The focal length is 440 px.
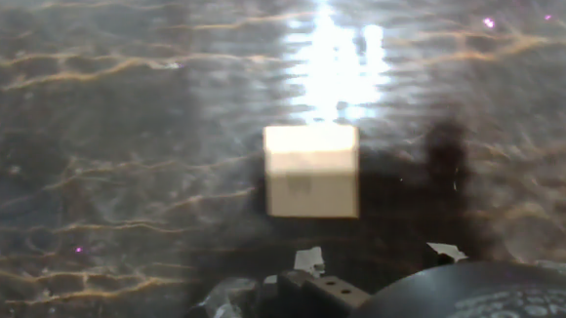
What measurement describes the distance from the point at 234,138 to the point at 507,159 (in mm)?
180

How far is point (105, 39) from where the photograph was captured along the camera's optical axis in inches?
11.44

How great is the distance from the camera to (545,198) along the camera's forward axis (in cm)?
28.7

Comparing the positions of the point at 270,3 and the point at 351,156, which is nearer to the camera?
the point at 351,156

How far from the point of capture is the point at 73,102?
0.968ft

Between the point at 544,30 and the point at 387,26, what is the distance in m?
0.099

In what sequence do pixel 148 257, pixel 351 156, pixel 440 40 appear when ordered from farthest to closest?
pixel 148 257 > pixel 440 40 > pixel 351 156

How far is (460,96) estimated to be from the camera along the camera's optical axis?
0.284 metres

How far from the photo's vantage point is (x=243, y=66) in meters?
0.288

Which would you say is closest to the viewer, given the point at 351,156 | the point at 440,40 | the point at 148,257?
the point at 351,156

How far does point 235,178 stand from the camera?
11.62 inches

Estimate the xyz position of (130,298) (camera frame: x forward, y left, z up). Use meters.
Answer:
(0.306, 0.104, -0.095)

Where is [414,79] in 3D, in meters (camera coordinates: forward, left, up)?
(0.284, -0.085, 0.052)

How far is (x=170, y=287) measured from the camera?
0.997 ft

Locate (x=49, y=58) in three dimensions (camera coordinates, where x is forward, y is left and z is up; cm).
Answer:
(29.3, 15.2, 6.6)

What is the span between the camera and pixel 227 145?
0.293m

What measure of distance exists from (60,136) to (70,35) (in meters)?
0.066

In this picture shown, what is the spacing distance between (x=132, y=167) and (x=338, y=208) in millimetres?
143

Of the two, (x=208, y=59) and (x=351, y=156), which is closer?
(x=351, y=156)

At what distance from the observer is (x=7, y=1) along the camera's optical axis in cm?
29.1

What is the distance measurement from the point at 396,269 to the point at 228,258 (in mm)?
113

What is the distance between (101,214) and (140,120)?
0.068 metres
